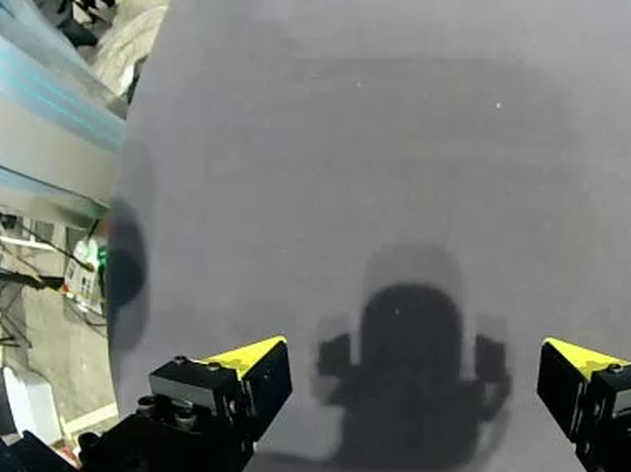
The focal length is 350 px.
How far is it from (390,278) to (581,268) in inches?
5.45

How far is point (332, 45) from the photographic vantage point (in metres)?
0.270

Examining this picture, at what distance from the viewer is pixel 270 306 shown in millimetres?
254

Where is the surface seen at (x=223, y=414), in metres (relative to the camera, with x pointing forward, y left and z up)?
(0.075, 0.024, -0.042)

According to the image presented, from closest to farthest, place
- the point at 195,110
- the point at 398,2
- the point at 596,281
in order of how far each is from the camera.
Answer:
the point at 596,281, the point at 398,2, the point at 195,110

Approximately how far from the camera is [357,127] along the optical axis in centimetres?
25.2

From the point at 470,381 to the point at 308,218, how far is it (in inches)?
6.36

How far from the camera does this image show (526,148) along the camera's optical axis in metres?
0.213

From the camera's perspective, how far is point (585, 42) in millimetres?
204

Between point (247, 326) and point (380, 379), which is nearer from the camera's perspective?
point (380, 379)

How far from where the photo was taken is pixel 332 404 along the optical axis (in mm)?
233

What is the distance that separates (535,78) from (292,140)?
20.1 cm

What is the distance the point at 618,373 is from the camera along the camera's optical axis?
53 mm

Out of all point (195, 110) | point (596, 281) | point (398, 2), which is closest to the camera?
point (596, 281)

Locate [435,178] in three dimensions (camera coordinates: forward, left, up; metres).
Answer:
(0.231, -0.083, 0.040)

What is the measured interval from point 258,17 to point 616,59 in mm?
346

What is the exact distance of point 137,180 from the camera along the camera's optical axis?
0.310 metres

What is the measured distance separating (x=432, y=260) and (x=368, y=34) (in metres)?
0.197

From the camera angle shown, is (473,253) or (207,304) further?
(207,304)

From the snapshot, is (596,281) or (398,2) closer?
(596,281)

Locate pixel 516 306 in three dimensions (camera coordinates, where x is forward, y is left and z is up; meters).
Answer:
(0.204, -0.132, -0.050)

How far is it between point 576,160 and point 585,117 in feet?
0.135

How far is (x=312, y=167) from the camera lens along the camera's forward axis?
0.258 metres
